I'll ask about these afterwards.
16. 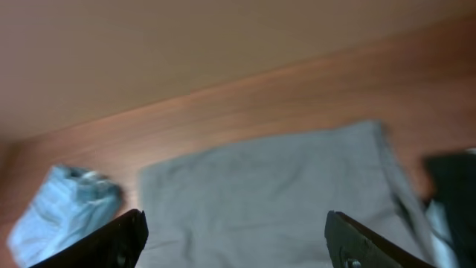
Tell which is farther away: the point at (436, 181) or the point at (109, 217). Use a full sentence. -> For the point at (436, 181) versus the point at (109, 217), the deeper object is the point at (109, 217).
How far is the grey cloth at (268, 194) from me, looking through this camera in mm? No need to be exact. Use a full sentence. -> Relative to the camera, the grey cloth at (268, 194) sits at a depth of 454 millimetres.
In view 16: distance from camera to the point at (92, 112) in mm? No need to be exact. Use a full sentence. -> The picture puts the point at (92, 112) at a depth of 679 millimetres.
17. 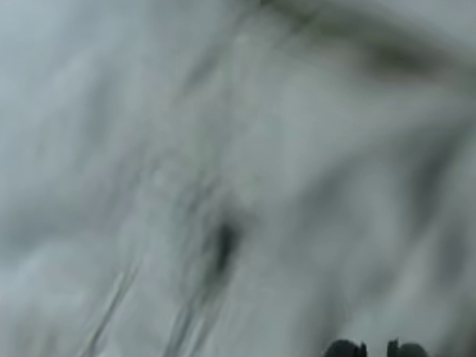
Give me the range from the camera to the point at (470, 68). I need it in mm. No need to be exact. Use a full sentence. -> The point at (470, 68) lies at roughly 107 millimetres from the camera.
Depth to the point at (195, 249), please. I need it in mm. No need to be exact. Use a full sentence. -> Along the camera's viewing axis, the point at (195, 249) is 166 millimetres out.
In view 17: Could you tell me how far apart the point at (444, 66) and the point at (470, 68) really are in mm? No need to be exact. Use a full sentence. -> The distance from the point at (444, 66) to the point at (470, 68) is 5 millimetres.
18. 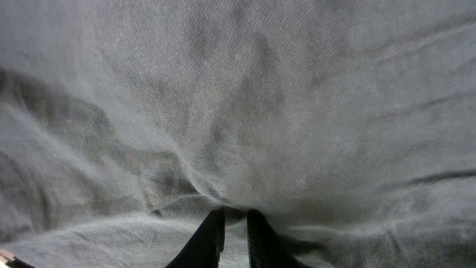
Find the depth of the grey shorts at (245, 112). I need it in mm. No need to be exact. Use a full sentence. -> Measured from the camera, the grey shorts at (245, 112) are 74 millimetres away.
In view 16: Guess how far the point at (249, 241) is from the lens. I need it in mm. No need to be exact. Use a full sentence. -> The range from the camera to the point at (249, 241) is 431 millimetres.
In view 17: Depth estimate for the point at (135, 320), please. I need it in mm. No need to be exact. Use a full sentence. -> Measured from the camera, the point at (135, 320) is 188 millimetres away.
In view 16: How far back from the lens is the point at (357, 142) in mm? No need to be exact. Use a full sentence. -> The distance between the lens and the point at (357, 142) is 440 millimetres.
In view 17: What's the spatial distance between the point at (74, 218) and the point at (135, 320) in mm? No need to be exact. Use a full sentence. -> Taking depth into account, the point at (74, 218) and the point at (135, 320) are 37 millimetres apart.
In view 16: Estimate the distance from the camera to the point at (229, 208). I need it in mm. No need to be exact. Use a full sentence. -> As far as I can tell, the point at (229, 208) is 468 millimetres from the camera.
